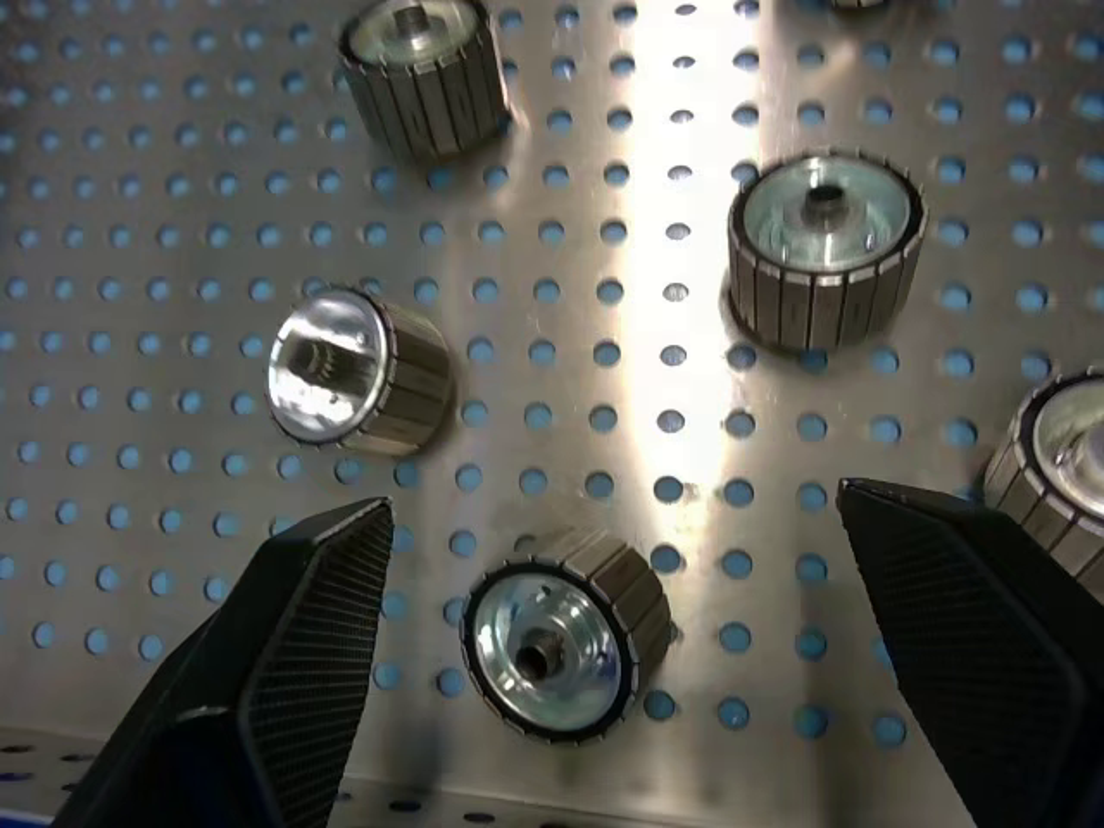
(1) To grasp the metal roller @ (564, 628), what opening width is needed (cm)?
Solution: 3.8 cm
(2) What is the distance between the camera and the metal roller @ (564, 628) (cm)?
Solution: 11.6 cm
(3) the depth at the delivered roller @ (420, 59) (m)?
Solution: 0.154 m
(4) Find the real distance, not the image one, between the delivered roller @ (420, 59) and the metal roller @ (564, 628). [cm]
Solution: 12.8 cm
